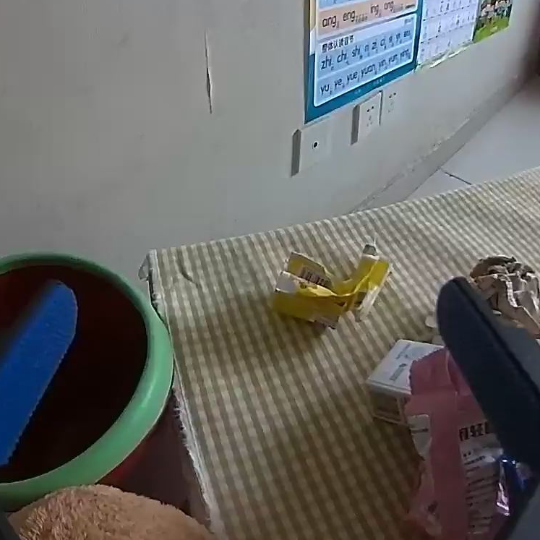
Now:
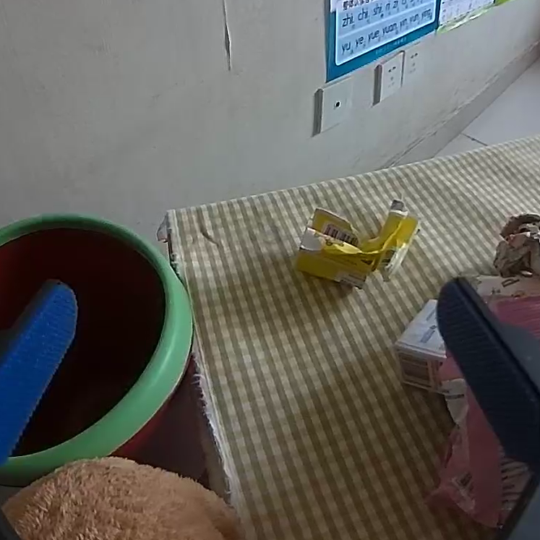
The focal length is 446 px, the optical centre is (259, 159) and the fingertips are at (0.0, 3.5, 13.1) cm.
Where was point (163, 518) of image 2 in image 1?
out of view
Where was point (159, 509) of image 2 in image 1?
[145, 532]
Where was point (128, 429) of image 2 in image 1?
[113, 459]
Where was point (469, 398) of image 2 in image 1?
[434, 430]
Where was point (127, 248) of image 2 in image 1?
[109, 286]
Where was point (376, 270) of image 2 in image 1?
[348, 311]
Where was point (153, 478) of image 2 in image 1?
[138, 505]
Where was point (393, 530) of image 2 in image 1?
out of view
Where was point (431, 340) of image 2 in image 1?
[400, 378]
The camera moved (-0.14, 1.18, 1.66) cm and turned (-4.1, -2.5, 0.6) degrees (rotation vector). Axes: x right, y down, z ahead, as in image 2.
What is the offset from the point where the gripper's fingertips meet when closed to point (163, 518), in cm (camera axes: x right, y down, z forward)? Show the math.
Match in image 1: out of view, so can't triangulate
Estimated depth ≈ 15.2 cm
Right of the camera ≈ -4.4 cm
Down from the camera ≈ 16.6 cm
Offset = (right, down, depth) - fingertips = (-4.4, 16.6, 15.2) - (0.0, 3.5, 13.1) = (-4.4, 13.1, 2.1) cm
Between the fingers? no
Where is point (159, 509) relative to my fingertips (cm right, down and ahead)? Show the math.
Match in image 1: (145, 532)
Lens distortion: too large to triangulate
Estimated depth ≈ 15.7 cm
Right of the camera ≈ -4.7 cm
Down from the camera ≈ 16.4 cm
Offset = (right, down, depth) - fingertips = (-4.7, 16.4, 15.7) - (0.0, 3.5, 13.1) = (-4.7, 12.9, 2.6) cm
Between the fingers? no
